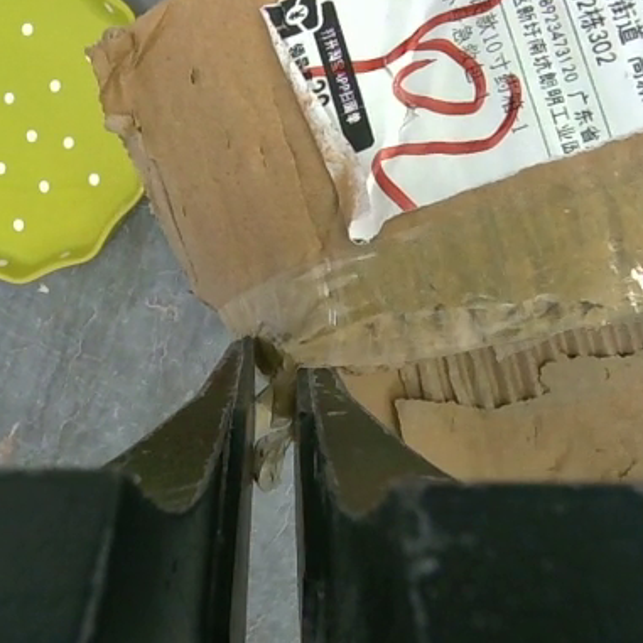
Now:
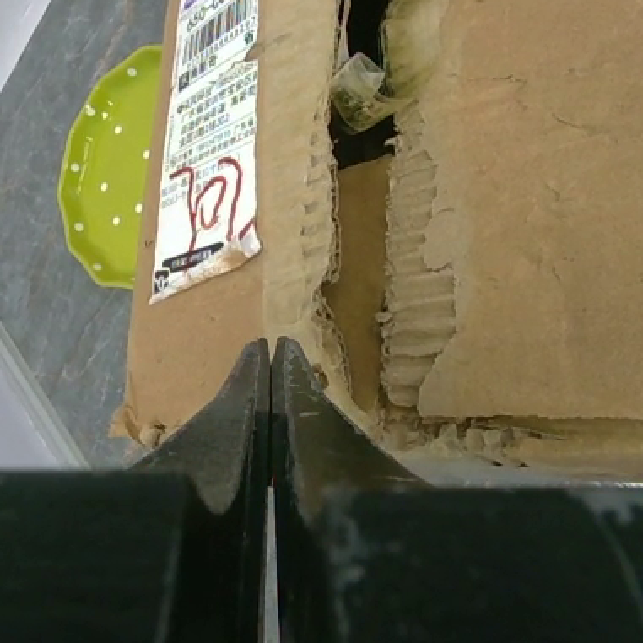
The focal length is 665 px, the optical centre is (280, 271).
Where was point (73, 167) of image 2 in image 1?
out of view
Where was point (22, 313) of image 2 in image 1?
out of view
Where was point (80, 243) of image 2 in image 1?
out of view
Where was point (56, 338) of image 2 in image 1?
out of view
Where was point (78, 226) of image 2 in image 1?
out of view
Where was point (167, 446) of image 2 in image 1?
on the gripper
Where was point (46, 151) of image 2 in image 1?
out of view
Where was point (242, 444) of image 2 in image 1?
on the gripper
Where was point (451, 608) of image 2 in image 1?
on the gripper
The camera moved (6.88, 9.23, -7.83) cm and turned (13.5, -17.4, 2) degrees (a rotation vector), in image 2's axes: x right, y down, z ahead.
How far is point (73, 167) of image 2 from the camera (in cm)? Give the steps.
In image 1: out of view, so can't triangulate
Depth ≈ 56.4 cm
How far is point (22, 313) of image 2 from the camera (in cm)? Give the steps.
In image 1: out of view, so can't triangulate
Depth ≈ 60.9 cm
